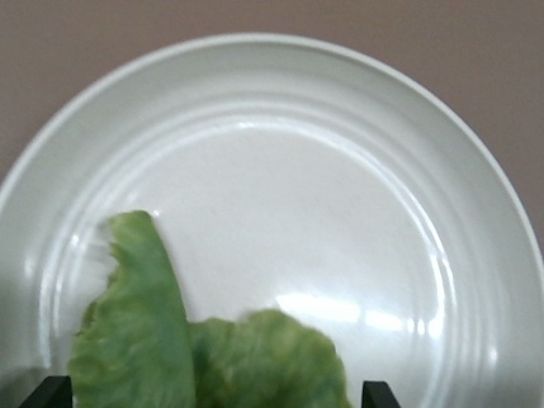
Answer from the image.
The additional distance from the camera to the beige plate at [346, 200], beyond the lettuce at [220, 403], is 33 mm.
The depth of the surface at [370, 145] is 199 mm.
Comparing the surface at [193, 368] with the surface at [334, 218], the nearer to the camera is the surface at [193, 368].
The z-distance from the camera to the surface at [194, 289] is 176 mm.
